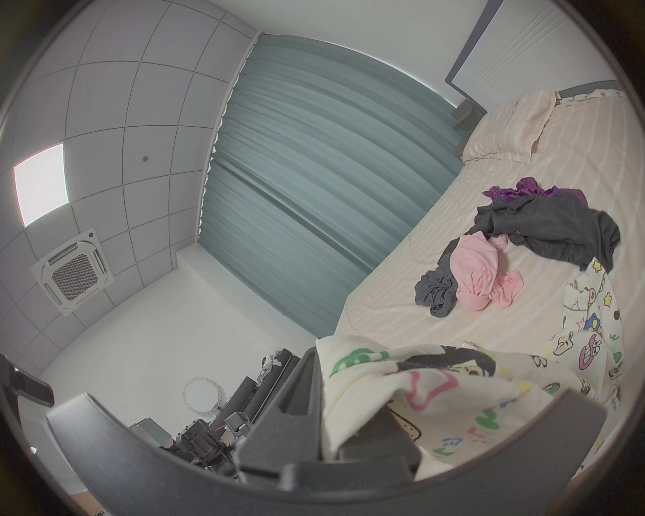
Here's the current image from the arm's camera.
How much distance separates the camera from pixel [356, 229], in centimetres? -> Looks like 173.3 cm.
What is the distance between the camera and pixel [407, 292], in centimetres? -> Pixel [407, 292] sits about 76.4 cm away.
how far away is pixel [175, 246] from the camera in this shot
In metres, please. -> The camera is 2.346 m from pixel [175, 246].
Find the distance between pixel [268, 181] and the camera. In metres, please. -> 1.829 m, roughly.
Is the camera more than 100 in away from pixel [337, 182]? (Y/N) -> N
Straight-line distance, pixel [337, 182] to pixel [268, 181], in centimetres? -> They're about 79.9 cm apart.
